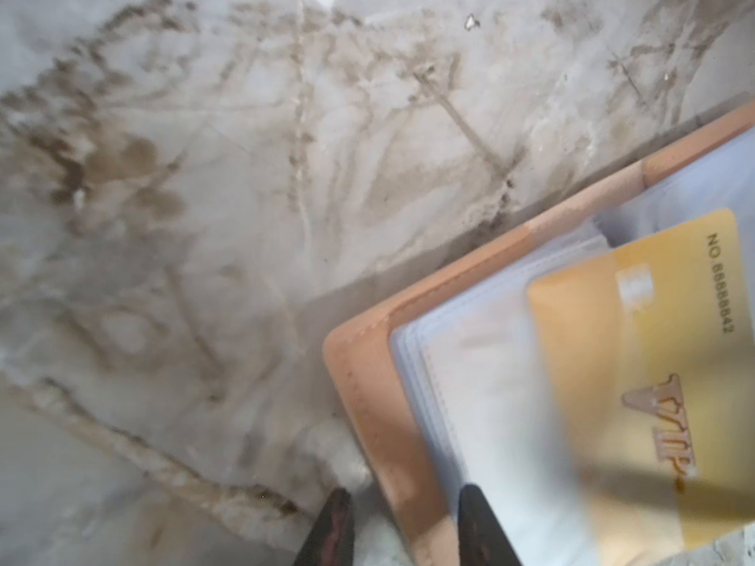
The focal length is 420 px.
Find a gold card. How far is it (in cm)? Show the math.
Pixel: (642, 318)
Edges: (626, 244), (710, 540)
Size in pixels = √((710 - 626)² + (540 - 244)²) = 308 px
Physical size ≈ 8.0 cm
Distance = focal length · physical size / size in pixels = 420 · 8.0 / 308 = 10.9 cm
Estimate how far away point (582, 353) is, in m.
0.103
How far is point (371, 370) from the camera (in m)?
0.095
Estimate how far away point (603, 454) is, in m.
0.107
